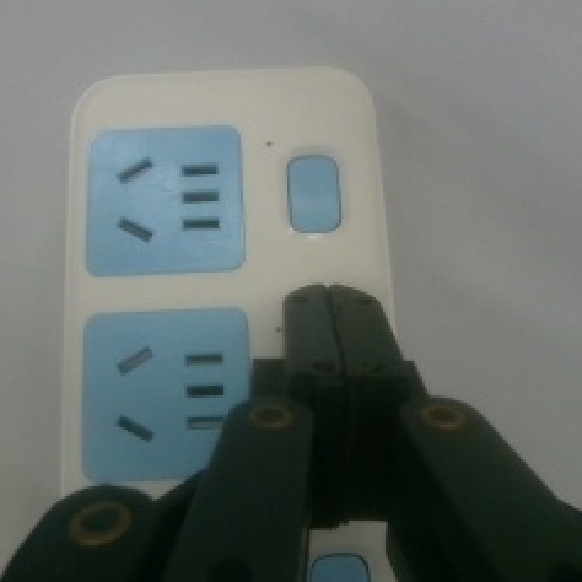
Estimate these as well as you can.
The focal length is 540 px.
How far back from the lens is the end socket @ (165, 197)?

4.7 inches

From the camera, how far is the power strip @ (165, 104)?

4.9 inches

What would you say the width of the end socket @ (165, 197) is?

1.3 inches

